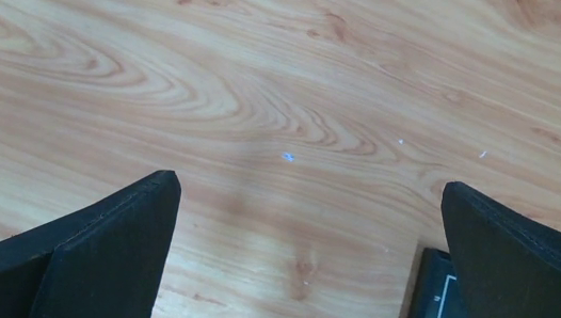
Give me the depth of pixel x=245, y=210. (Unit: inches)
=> Close to 12.3 inches.
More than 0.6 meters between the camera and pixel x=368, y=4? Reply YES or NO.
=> NO
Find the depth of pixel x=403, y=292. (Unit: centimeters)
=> About 31.2 centimeters.
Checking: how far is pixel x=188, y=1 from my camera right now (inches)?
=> Roughly 13.1 inches from the viewpoint.
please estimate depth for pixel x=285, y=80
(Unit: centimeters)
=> Maybe 32.9 centimeters.
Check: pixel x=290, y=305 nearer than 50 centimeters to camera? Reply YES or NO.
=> YES
